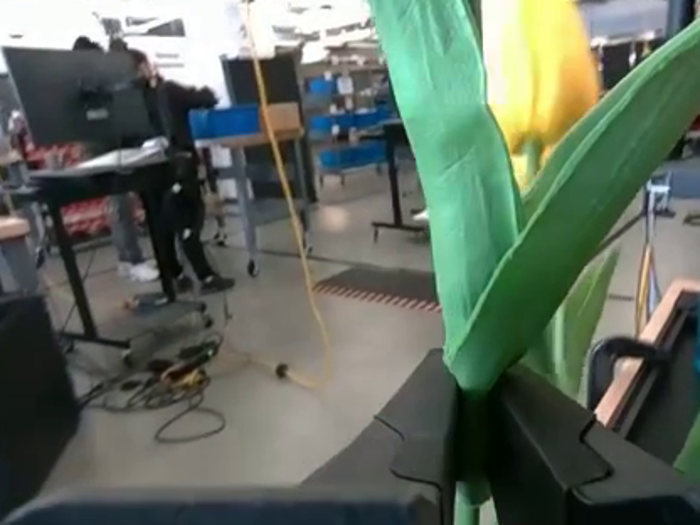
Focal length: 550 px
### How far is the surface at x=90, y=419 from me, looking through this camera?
Roughly 2.35 m.

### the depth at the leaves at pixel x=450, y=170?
Roughly 0.09 m.

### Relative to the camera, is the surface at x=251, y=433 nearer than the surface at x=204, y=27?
Yes.

